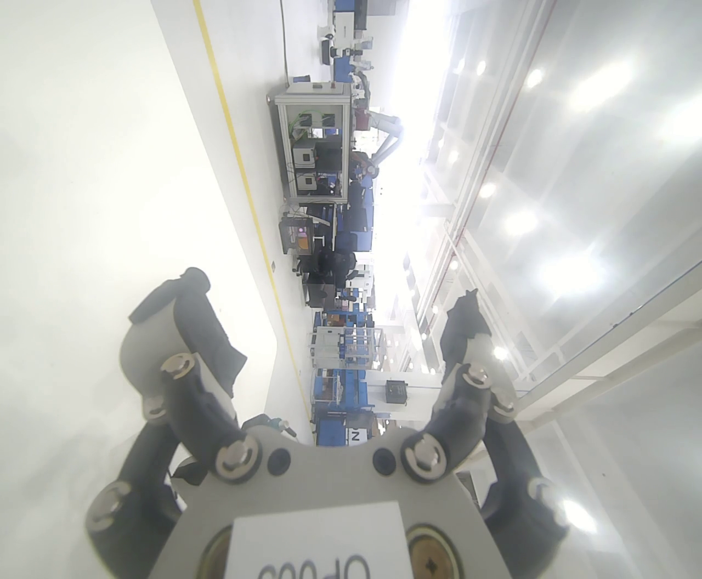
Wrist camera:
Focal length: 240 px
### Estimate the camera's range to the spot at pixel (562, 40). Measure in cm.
364.4 cm

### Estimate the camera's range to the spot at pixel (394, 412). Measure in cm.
543.8 cm

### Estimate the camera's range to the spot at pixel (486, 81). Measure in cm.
501.4 cm

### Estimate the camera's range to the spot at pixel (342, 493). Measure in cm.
6.1 cm

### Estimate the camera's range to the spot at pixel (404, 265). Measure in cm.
718.3 cm

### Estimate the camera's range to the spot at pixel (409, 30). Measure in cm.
532.1 cm

